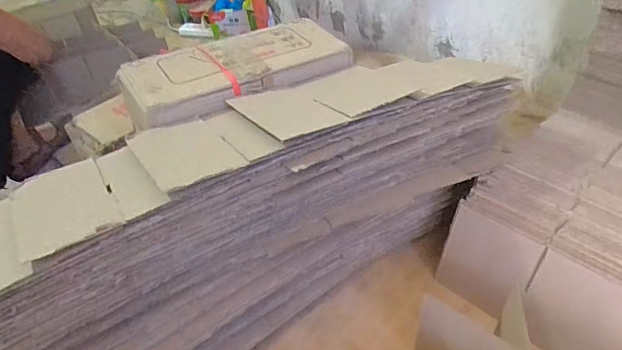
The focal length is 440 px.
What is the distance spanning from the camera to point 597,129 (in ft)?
2.124

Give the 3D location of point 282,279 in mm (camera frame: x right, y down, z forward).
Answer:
(-32, 120, 497)

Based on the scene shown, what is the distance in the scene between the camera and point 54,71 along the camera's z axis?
1.066 m

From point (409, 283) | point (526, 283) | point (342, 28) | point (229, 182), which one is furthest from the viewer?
point (342, 28)

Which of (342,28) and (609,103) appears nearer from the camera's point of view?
(609,103)

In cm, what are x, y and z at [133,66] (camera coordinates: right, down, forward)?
(-21.8, -13.4, 53.5)

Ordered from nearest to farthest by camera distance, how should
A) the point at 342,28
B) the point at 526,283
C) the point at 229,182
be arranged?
the point at 229,182 → the point at 526,283 → the point at 342,28

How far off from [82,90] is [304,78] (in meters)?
0.863

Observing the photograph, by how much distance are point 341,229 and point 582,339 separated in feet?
1.014

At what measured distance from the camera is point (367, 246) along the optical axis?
585mm

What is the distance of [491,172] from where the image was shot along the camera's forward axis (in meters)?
0.589

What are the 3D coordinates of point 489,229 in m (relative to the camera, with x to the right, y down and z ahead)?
(0.217, 0.066, 0.528)

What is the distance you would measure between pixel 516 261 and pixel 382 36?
72.3cm

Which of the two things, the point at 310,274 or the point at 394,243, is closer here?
the point at 310,274

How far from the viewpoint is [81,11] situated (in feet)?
5.151

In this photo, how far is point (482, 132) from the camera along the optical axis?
0.582m

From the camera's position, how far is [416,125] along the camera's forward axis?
50.3 cm

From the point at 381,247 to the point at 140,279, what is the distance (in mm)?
335

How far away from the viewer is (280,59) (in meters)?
0.544

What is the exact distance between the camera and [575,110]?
68.4 cm

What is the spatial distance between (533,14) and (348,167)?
56.4 cm

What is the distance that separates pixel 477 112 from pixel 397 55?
1.761ft

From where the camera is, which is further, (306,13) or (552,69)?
(306,13)
